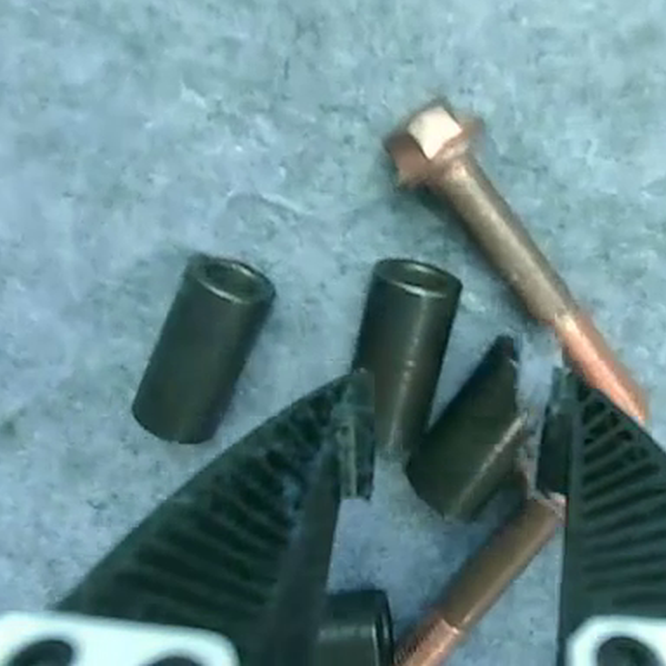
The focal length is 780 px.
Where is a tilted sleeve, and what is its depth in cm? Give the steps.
Position in the image: (472, 455)
Endpoints: (430, 505), (518, 386)
Apparent size = √((518 - 430)² + (505 - 386)²) = 148 px
Real size ≈ 3.0 cm
Depth = focal length · real size / apparent size = 780 · 3.0 / 148 = 15.8 cm
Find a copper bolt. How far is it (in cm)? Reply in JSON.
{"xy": [481, 585], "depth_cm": 16.4}
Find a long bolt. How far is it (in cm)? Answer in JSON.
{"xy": [519, 259], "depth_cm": 14.7}
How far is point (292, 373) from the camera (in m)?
0.166
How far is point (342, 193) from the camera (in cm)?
15.6
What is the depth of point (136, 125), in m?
0.156
